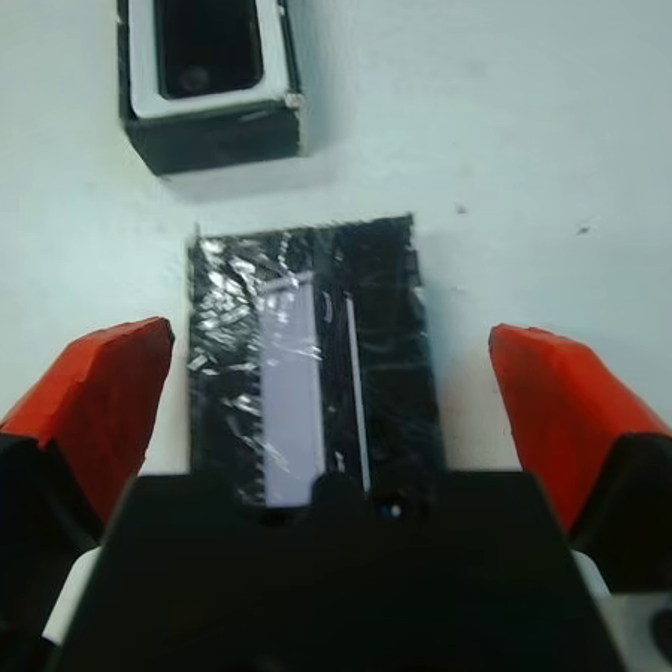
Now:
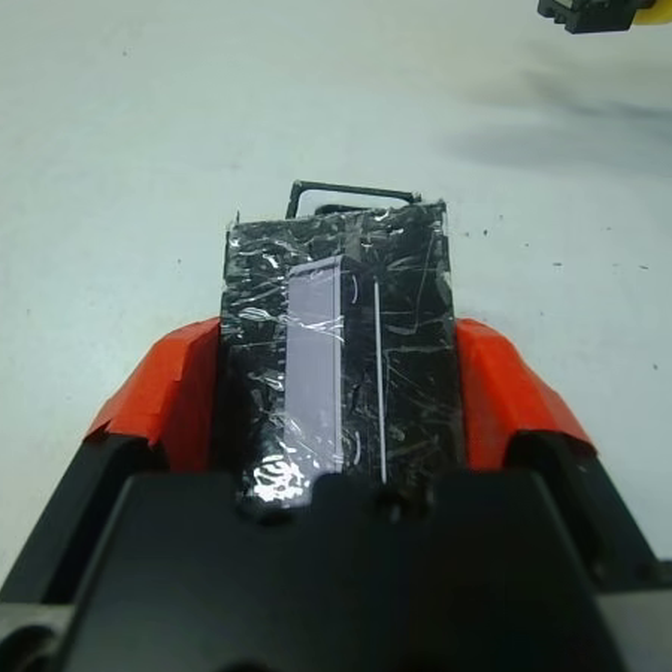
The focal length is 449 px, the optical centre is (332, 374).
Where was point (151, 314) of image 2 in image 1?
[32, 56]
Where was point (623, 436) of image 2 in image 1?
[519, 53]
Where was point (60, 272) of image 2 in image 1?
out of view
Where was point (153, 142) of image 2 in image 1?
out of view
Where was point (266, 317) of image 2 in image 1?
moved
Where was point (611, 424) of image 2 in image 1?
[507, 44]
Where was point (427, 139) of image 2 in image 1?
out of view
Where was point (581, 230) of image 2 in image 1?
out of view
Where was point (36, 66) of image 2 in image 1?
out of view
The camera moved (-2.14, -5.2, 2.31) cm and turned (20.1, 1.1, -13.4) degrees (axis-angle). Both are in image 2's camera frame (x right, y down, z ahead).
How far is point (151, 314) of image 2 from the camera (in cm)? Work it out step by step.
Match in image 1: (32, 56)
Lens distortion: small
With the camera's turn undone = (32, 56) rotated by (-20.1, -1.1, 13.4) degrees = (125, 201)
Disparity in y = 201 - 314 = -113 px
Pixels from centre = 201 - 374 = -173 px
Depth = (focal length · move down - pixels from centre · move ahead) / disparity = (449 · (-5.2) - (-173) · 2.31) / (-113) = (-2334.8 - (-399.63)) / (-113) = -1935.17 / (-113) = 17.1 cm
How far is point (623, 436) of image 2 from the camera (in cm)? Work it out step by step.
Match in image 1: (519, 53)
Lens distortion: small
With the camera's turn undone = (519, 53) rotated by (-20.1, -1.1, 13.4) degrees = (525, 291)
Disparity in y = 291 - 436 = -145 px
Pixels from centre = 291 - 374 = -83 px
Depth = (focal length · move down - pixels from centre · move ahead) / disparity = (449 · (-5.2) - (-83) · 2.31) / (-145) = (-2334.8 - (-191.73)) / (-145) = -2143.07 / (-145) = 14.8 cm
